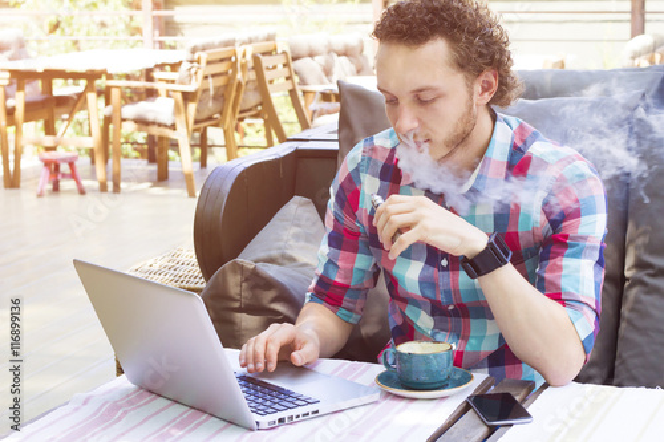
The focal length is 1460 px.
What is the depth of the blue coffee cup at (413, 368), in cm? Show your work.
Opposite edges: (381, 361), (453, 361)
Real span across the line of sight ≈ 11.1 cm
Apparent span = 453 − 381 = 72 px
Distance = focal length × real span ÷ apparent span = 1460 × 11.1 ÷ 72 = 225.1 cm
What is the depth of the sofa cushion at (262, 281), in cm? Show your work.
Opposite edges: (217, 334), (324, 230)
Real span across the line of sight ≈ 30.9 cm
Apparent span = √((324 − 217)² + (334 − 230)²) = 149 px
Distance = focal length × real span ÷ apparent span = 1460 × 30.9 ÷ 149 = 302.8 cm
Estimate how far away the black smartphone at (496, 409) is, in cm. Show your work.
Opposite edges: (467, 397), (532, 419)
Real span across the line of sight ≈ 10.1 cm
Apparent span = √((532 − 467)² + (419 − 397)²) = 69 px
Distance = focal length × real span ÷ apparent span = 1460 × 10.1 ÷ 69 = 213.7 cm
